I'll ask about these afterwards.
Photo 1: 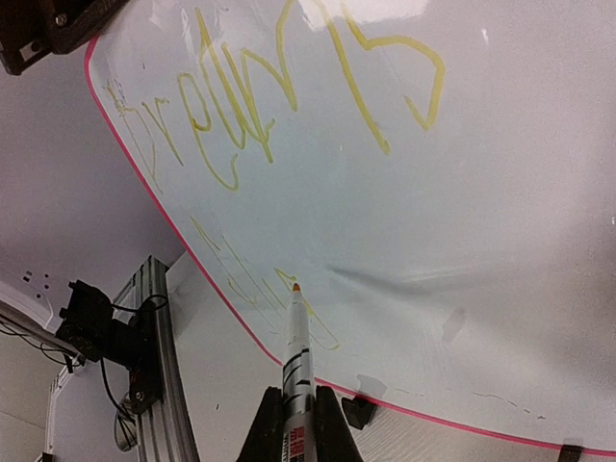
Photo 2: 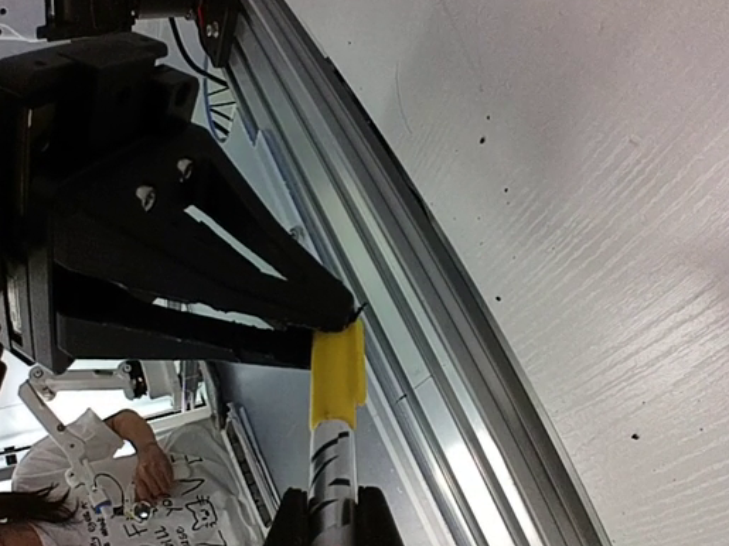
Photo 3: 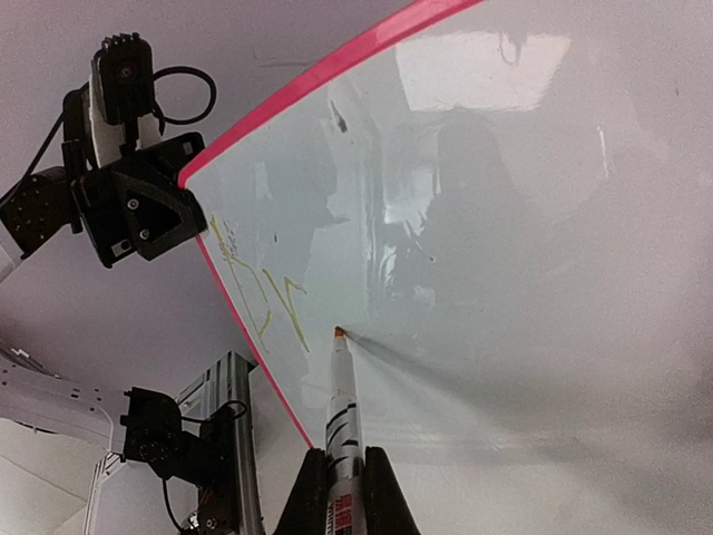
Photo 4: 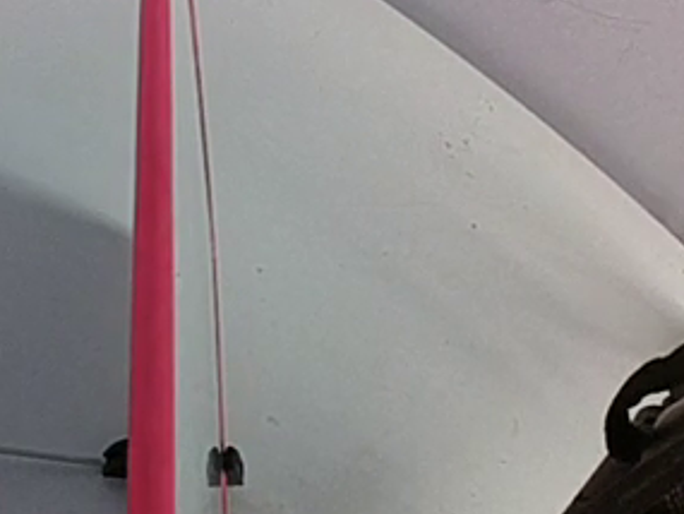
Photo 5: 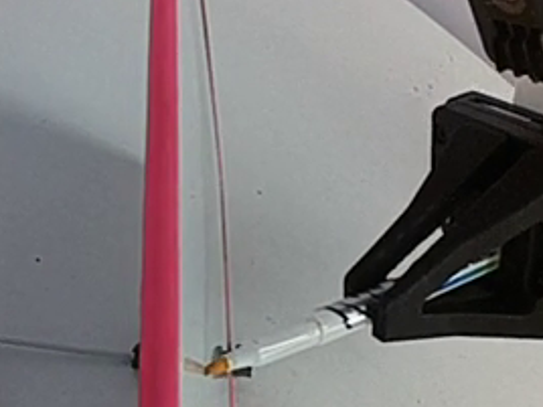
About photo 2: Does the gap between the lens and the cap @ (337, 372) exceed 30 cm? No
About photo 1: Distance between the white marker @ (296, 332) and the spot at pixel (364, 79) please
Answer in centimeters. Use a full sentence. The distance of the white marker @ (296, 332) from the spot at pixel (364, 79) is about 8.5 cm.
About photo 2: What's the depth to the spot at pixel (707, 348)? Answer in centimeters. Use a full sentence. The spot at pixel (707, 348) has a depth from the camera of 11.8 cm.
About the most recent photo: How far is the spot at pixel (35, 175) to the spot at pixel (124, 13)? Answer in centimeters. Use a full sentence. A string stretched from the spot at pixel (35, 175) to the spot at pixel (124, 13) would measure 20.4 cm.
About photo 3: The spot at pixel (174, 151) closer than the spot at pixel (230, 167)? No
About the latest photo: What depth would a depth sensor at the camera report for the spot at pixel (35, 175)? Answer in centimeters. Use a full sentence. From the lens, the spot at pixel (35, 175) is about 45.6 cm away.
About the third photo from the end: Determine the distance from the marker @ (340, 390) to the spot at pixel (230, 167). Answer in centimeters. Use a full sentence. The spot at pixel (230, 167) lies at a distance from the marker @ (340, 390) of about 9.2 cm.
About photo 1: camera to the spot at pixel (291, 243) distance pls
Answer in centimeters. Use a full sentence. From the lens, the spot at pixel (291, 243) is about 15.5 cm away.
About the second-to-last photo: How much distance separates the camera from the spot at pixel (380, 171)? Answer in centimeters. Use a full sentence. The range from the camera to the spot at pixel (380, 171) is 64.9 cm.
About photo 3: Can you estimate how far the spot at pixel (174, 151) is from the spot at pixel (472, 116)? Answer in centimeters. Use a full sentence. distance from the spot at pixel (472, 116) to the spot at pixel (174, 151) is roughly 20.6 cm
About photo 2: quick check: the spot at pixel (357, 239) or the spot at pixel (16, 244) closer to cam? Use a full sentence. Out of the spot at pixel (357, 239) and the spot at pixel (16, 244), closest to the camera is the spot at pixel (16, 244).
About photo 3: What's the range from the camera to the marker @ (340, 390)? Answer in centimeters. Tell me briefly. The marker @ (340, 390) sits 11.3 cm from the camera.
